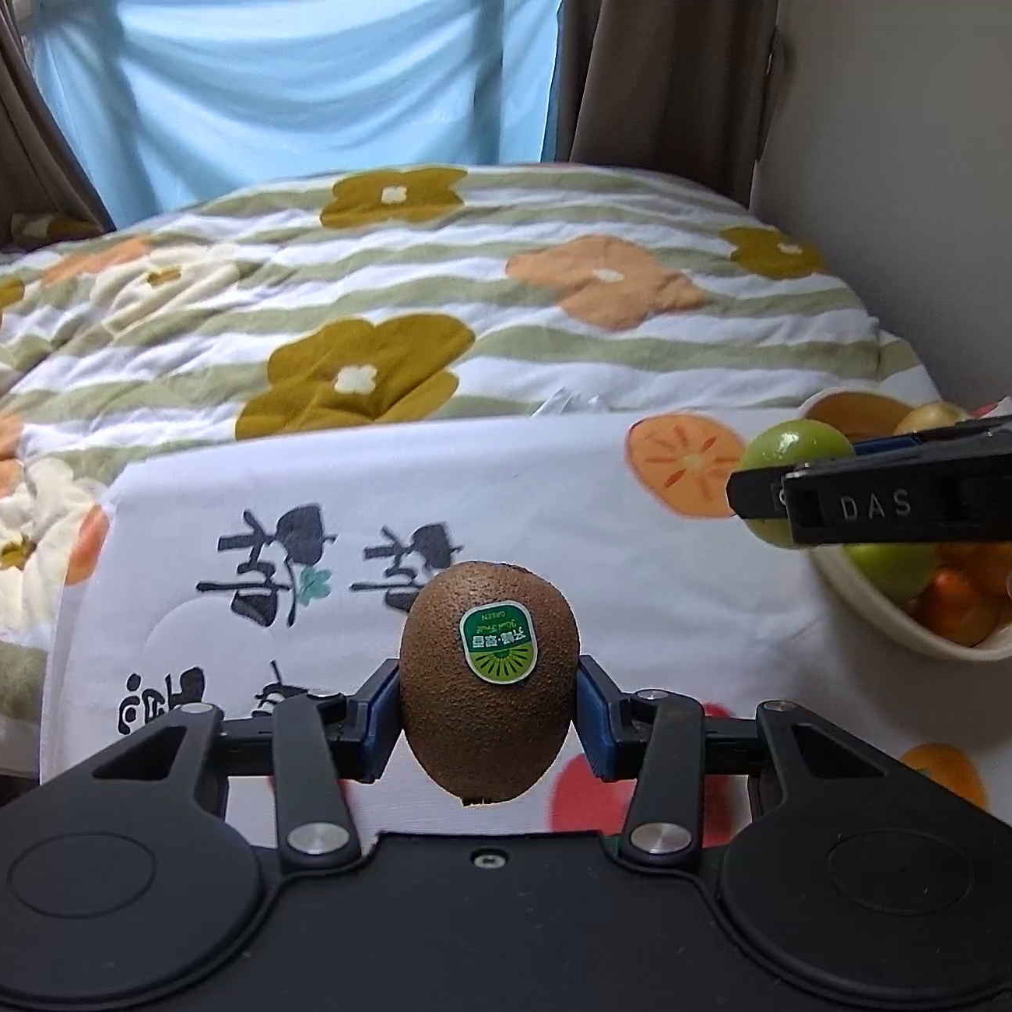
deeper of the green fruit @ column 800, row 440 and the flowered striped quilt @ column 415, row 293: flowered striped quilt
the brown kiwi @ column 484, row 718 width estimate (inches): 1.6
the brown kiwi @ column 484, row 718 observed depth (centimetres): 12.3
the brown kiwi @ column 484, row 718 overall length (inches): 2.3
